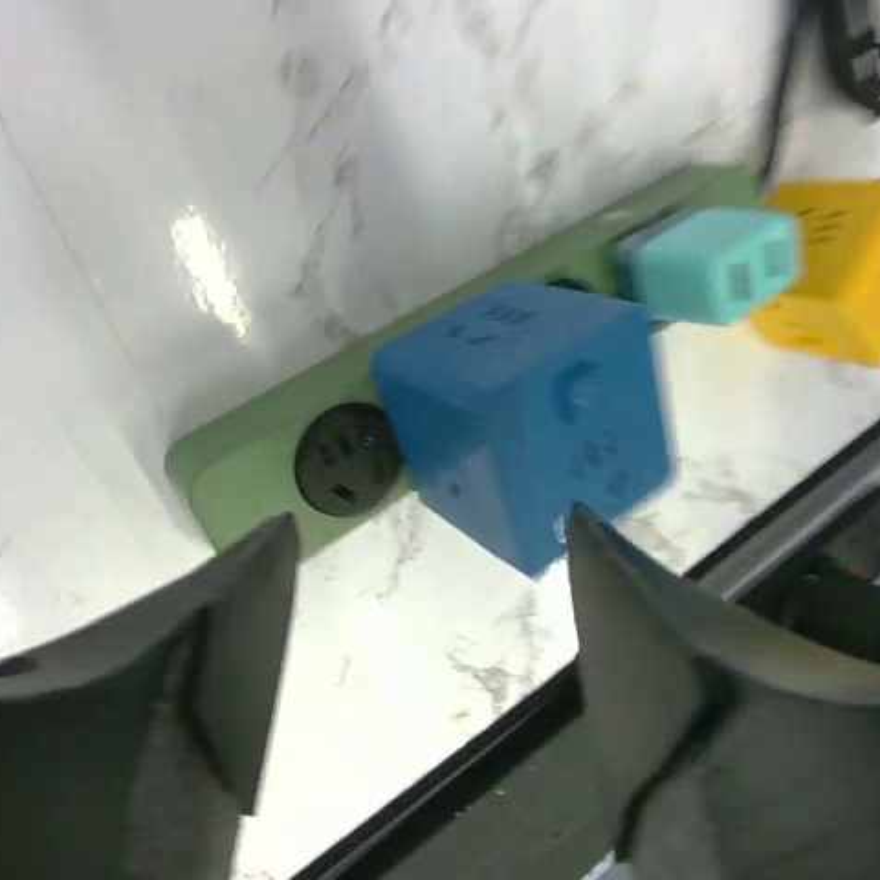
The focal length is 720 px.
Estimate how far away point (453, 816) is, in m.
0.344
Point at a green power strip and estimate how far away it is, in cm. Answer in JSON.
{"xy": [230, 466], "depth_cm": 20.6}
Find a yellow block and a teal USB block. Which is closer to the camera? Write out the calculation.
Yellow block: pixel (873, 252), depth ≈ 28.9 cm
Teal USB block: pixel (710, 264), depth ≈ 22.0 cm
Depths: 22.0 < 28.9
Closer to the camera: teal USB block
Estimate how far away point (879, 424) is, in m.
0.458
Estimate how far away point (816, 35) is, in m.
0.315
